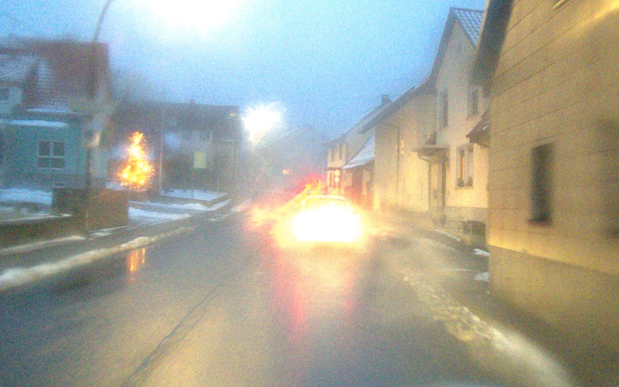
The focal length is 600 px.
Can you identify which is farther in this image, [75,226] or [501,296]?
[75,226]

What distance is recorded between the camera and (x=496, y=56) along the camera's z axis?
8777 mm

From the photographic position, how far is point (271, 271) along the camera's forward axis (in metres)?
11.5

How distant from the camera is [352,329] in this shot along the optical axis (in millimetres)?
6888

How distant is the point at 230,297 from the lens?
8.65 metres

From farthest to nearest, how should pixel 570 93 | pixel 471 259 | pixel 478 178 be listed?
1. pixel 478 178
2. pixel 471 259
3. pixel 570 93

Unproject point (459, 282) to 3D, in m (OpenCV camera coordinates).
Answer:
(2.46, 1.40, 9.85)

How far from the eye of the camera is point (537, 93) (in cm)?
720

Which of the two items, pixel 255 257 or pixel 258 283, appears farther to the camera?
pixel 255 257

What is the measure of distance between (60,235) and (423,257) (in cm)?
939

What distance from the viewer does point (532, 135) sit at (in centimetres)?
738

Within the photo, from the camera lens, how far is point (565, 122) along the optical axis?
643cm

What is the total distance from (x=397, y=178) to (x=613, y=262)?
1293 inches

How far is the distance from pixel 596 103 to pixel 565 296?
79.4 inches

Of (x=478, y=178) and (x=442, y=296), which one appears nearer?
(x=442, y=296)

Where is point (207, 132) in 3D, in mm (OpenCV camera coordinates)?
(-11063, -6327, 65511)

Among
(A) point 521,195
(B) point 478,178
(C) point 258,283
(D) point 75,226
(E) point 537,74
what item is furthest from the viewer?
(B) point 478,178

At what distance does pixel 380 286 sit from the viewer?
32.7 ft

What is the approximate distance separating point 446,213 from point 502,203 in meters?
18.2

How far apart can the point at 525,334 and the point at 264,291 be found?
4.41 m

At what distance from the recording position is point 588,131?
19.2 ft

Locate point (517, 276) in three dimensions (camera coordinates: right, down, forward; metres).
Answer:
(2.73, 1.04, 7.85)

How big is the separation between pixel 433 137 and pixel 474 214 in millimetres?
7335
